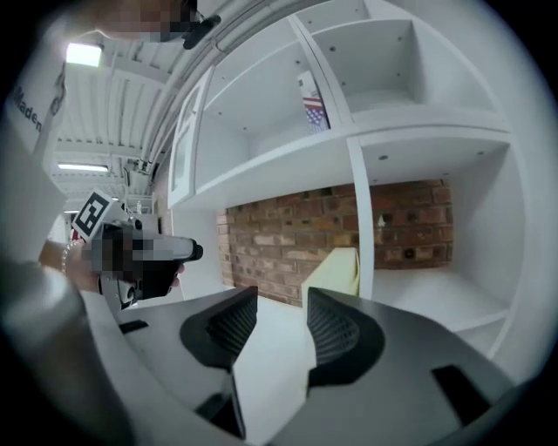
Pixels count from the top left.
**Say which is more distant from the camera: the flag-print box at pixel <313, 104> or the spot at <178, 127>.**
The spot at <178, 127>

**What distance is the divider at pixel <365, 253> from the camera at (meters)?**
0.139 m

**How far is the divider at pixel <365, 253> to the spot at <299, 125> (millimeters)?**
482 mm

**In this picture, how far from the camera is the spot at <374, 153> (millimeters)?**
145 mm

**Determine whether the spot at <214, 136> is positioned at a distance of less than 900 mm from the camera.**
Yes

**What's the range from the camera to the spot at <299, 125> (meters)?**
0.416 m

